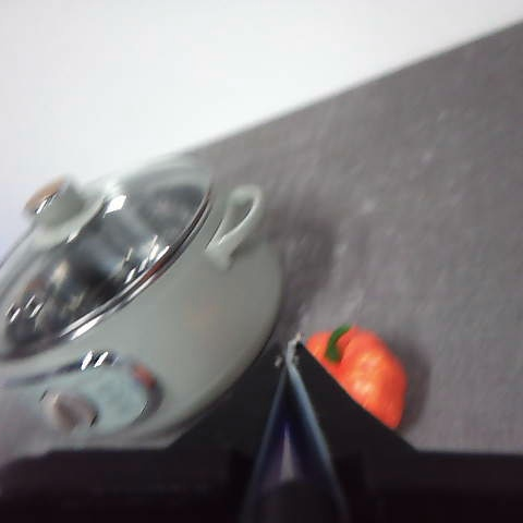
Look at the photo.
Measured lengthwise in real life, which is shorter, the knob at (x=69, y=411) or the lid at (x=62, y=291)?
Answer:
The knob.
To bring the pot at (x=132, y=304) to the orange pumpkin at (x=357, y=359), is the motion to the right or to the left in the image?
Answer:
Right.
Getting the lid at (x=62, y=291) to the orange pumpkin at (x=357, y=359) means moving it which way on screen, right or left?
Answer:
Right.
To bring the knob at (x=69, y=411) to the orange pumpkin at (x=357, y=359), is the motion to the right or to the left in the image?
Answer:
Right.
